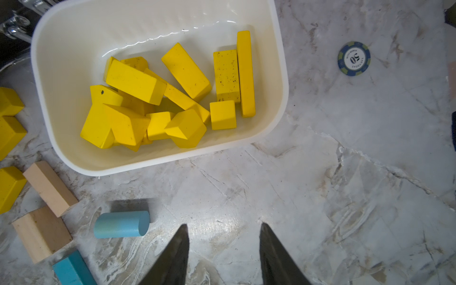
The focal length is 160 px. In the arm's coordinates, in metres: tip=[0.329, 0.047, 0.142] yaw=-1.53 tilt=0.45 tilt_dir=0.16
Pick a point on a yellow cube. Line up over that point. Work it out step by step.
Yellow cube: at (186, 129)
Spot straight below the gripper: (230, 179)
Error right in the picture ≈ -0.048 m
Error up in the picture ≈ 0.062 m
Picture right, in the arm's axes = (cos(yaw), sin(yaw)) = (cos(-1.53), sin(-1.53)) = (0.041, -0.999)
Picture up, in the arm's axes = (-sin(yaw), cos(yaw)) = (0.999, 0.041)
Move = error right × picture right + error up × picture up = -0.048 × (0.041, -0.999) + 0.062 × (0.999, 0.041) = (0.060, 0.050) m
New position = tip + move = (0.329, 0.047) + (0.060, 0.050) = (0.389, 0.097) m
Distance to move = √(0.060² + 0.050²) = 0.078 m
Lined up already (within 0.02 m)? 0.078 ≥ 0.02, so no
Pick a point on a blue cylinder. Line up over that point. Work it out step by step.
Blue cylinder: at (121, 224)
Spot straight below the gripper: (230, 179)
Error right in the picture ≈ -0.140 m
Error up in the picture ≈ -0.051 m
Picture right, in the arm's axes = (cos(yaw), sin(yaw)) = (cos(-1.53), sin(-1.53)) = (0.041, -0.999)
Picture up, in the arm's axes = (-sin(yaw), cos(yaw)) = (0.999, 0.041)
Move = error right × picture right + error up × picture up = -0.140 × (0.041, -0.999) + (-0.051) × (0.999, 0.041) = (-0.057, 0.138) m
New position = tip + move = (0.329, 0.047) + (-0.057, 0.138) = (0.272, 0.185) m
Distance to move = √((-0.057)² + 0.138²) = 0.149 m
Lined up already (within 0.02 m)? 0.149 ≥ 0.02, so no
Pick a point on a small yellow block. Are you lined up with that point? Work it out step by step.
Small yellow block: at (184, 69)
Spot straight below the gripper: (230, 179)
Error right in the picture ≈ -0.055 m
Error up in the picture ≈ 0.127 m
Picture right, in the arm's axes = (cos(yaw), sin(yaw)) = (cos(-1.53), sin(-1.53)) = (0.041, -0.999)
Picture up, in the arm's axes = (-sin(yaw), cos(yaw)) = (0.999, 0.041)
Move = error right × picture right + error up × picture up = -0.055 × (0.041, -0.999) + 0.127 × (0.999, 0.041) = (0.125, 0.060) m
New position = tip + move = (0.329, 0.047) + (0.125, 0.060) = (0.454, 0.107) m
Distance to move = √(0.125² + 0.060²) = 0.139 m
Lined up (within 0.02 m)? 0.139 ≥ 0.02, so no
